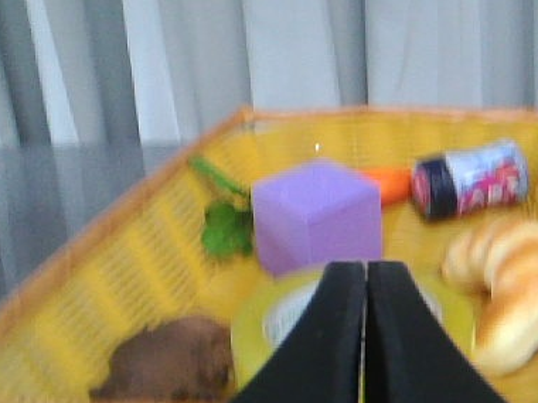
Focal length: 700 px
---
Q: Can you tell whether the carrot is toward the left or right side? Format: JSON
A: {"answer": "right"}
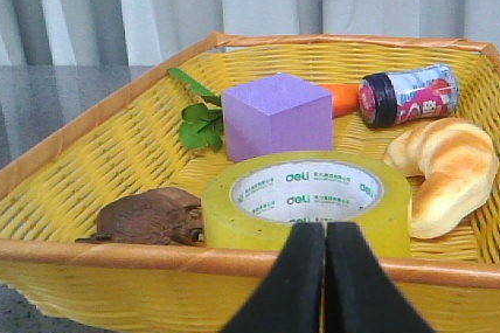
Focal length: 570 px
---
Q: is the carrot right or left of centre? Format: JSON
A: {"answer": "right"}
